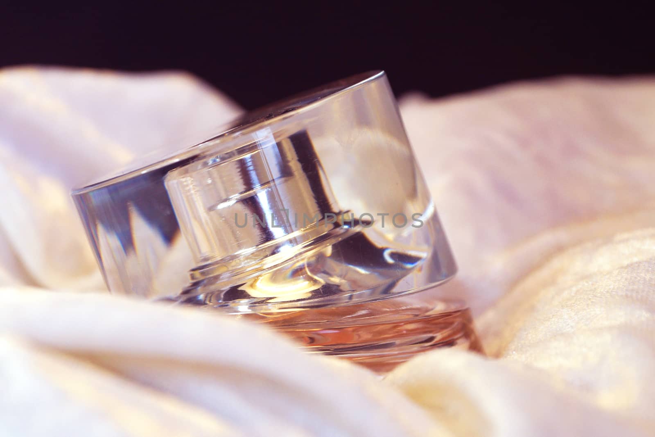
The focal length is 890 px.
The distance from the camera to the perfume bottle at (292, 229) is 0.120 m.
